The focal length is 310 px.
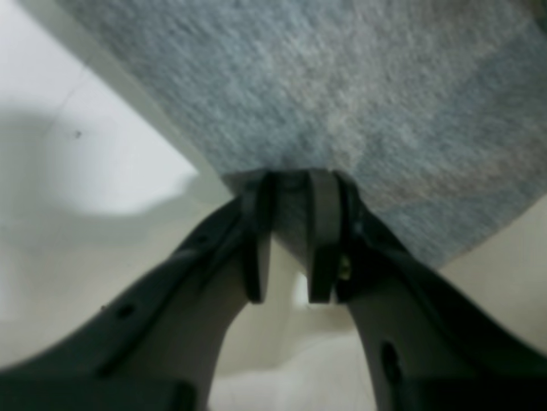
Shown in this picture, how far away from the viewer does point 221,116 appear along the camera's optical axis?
0.353 feet

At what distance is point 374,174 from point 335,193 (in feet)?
0.125

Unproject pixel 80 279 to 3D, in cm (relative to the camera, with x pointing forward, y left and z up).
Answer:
(11.9, 7.1, -2.7)

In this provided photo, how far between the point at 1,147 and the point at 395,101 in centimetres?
13.5

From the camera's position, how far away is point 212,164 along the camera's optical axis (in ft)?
0.363

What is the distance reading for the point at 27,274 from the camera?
4.68 inches

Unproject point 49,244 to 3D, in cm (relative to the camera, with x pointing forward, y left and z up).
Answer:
(11.6, 8.0, -1.4)

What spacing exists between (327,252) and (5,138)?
4.41 inches

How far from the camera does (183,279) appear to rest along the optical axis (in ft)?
0.210

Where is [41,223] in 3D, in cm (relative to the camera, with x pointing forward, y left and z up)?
(11.5, 8.1, -0.6)

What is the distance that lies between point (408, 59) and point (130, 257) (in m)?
0.123

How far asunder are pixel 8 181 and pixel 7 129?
0.017 m

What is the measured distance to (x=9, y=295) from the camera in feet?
0.395

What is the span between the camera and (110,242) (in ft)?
0.381

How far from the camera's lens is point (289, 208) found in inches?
4.11

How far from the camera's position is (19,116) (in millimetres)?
107

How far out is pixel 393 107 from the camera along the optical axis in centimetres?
10.9

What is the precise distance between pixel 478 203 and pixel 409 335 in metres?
0.086
